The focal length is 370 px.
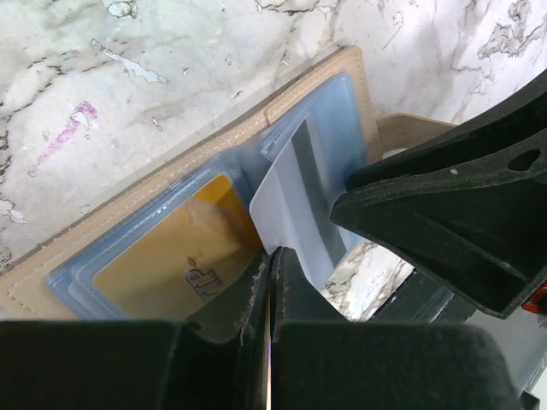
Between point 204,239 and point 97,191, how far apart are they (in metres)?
0.04

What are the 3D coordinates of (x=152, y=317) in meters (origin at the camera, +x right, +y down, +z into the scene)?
(-0.045, 0.042, 0.141)

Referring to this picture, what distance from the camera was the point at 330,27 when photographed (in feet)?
0.51

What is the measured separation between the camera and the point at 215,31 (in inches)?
5.06

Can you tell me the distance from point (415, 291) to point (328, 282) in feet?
0.34

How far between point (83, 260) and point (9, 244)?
0.066ft

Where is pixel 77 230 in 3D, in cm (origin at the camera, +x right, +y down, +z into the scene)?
(-6.2, 0.8, 12.1)

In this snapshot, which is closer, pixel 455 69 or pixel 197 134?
pixel 197 134

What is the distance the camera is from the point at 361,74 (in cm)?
17.3

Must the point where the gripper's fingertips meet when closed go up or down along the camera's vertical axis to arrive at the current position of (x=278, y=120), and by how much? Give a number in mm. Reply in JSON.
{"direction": "up", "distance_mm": 55}

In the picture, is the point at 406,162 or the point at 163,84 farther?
the point at 406,162

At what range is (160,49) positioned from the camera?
0.394ft

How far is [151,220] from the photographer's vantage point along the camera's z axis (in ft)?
0.43

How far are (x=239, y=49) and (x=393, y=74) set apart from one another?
91mm

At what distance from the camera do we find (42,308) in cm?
12.1

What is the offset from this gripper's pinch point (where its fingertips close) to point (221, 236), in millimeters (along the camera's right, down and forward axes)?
(-22, -8, 1)

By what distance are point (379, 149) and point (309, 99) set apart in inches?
2.34

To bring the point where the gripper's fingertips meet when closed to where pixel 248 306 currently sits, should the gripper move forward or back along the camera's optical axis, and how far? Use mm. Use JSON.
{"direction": "back", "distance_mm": 63}

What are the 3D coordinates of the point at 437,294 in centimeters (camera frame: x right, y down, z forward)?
(13.5, 7.4, 29.6)

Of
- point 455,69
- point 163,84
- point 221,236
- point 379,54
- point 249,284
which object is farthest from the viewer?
point 455,69

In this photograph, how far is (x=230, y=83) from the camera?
0.14 m

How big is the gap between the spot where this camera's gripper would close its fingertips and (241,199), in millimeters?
27

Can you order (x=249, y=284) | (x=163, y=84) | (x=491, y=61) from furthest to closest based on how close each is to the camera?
(x=491, y=61) → (x=163, y=84) → (x=249, y=284)

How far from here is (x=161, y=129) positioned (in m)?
0.13

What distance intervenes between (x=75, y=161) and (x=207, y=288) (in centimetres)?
6.8

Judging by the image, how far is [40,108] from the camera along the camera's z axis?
0.11 meters

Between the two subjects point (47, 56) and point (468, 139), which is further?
point (468, 139)
